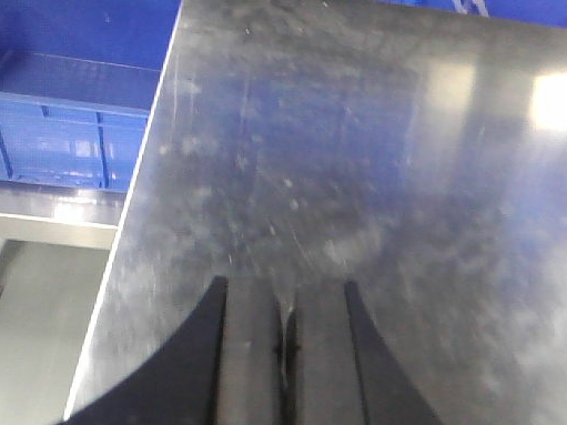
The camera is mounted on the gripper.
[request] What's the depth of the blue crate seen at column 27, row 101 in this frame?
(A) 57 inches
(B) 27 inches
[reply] (B) 27 inches
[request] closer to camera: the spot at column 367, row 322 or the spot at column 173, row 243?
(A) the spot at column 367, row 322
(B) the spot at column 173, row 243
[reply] (A) the spot at column 367, row 322
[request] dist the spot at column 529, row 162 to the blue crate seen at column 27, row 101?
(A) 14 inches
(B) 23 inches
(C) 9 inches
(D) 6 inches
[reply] (B) 23 inches
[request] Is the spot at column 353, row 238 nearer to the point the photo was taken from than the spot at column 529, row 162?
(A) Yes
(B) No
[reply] (A) Yes
